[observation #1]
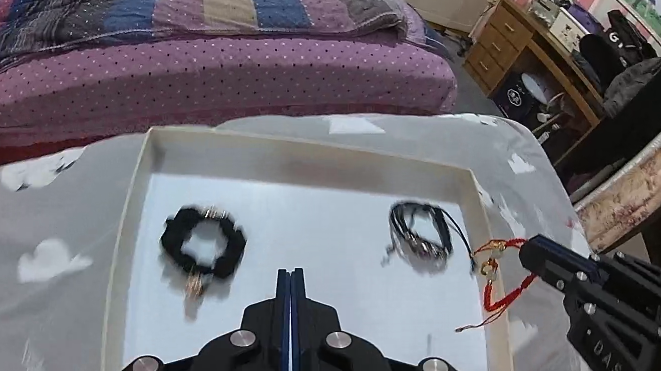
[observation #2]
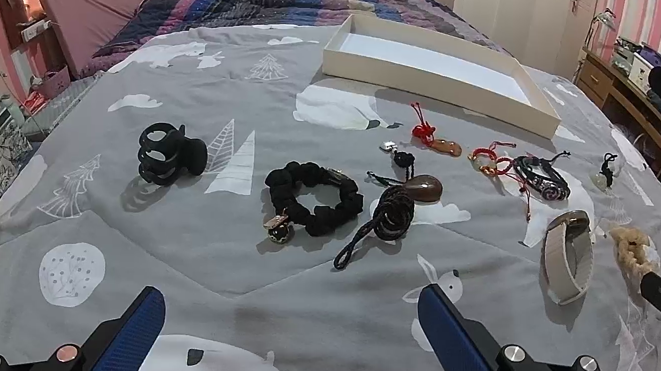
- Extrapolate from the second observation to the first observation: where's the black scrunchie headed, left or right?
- left
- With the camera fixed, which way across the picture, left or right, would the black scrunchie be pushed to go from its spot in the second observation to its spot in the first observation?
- left
